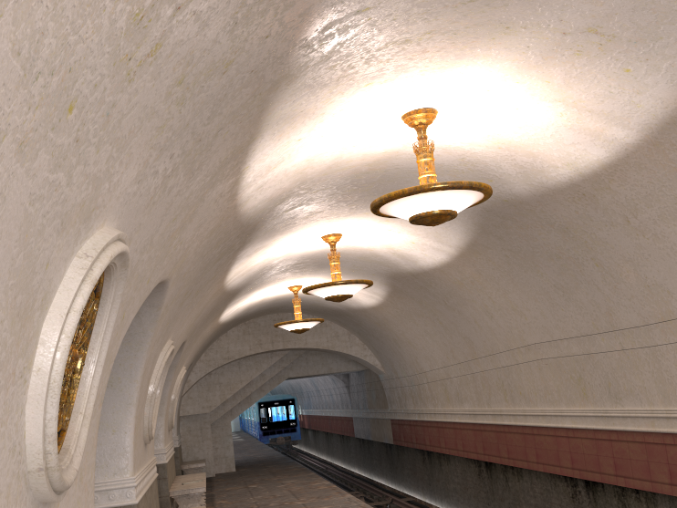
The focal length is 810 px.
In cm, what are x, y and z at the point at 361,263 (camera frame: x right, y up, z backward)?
(39, -16, -1360)

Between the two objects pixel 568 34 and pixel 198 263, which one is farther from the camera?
pixel 198 263

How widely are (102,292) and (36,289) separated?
46.3 inches

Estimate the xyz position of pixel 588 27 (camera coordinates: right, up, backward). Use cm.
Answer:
(162, 147, -534)

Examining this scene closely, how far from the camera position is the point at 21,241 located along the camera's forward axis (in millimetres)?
2428

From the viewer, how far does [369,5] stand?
443 centimetres

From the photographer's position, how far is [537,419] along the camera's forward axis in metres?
12.0

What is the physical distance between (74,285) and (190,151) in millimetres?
1432

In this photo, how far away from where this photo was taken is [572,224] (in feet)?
28.0

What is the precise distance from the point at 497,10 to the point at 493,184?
362 cm

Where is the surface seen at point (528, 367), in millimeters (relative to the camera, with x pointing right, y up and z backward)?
(2823, -1681, -11971)

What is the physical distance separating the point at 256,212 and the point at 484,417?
7863 mm

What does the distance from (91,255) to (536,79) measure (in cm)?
404

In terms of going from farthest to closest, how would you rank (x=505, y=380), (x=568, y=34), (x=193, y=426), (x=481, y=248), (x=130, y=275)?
(x=193, y=426) > (x=505, y=380) > (x=481, y=248) > (x=568, y=34) > (x=130, y=275)

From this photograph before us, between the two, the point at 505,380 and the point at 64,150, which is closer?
the point at 64,150

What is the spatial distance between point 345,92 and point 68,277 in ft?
10.1

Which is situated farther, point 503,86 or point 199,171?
point 503,86

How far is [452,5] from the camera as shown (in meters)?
4.88

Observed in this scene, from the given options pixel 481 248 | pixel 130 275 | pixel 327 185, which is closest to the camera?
pixel 130 275

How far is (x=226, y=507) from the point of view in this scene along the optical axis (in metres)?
14.4

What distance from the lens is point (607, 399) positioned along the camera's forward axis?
9861 millimetres

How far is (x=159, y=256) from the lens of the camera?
5.49 m

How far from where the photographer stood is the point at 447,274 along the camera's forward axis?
40.5 ft
